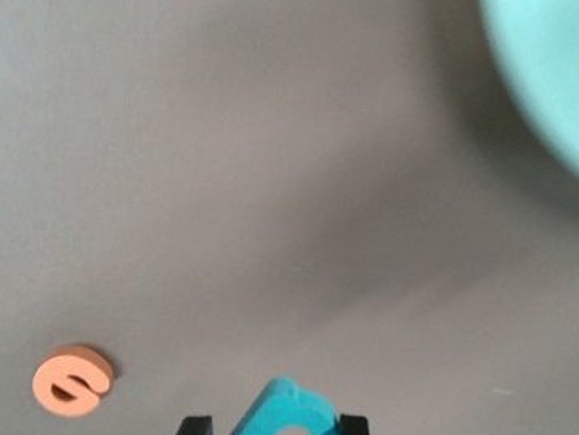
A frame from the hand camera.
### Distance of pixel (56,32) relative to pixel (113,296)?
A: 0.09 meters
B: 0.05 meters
A

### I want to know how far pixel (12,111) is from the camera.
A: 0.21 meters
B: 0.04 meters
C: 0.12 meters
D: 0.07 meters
A

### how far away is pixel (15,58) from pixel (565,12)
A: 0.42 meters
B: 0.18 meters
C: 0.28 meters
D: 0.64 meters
B

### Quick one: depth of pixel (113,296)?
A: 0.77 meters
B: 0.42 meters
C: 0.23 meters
C

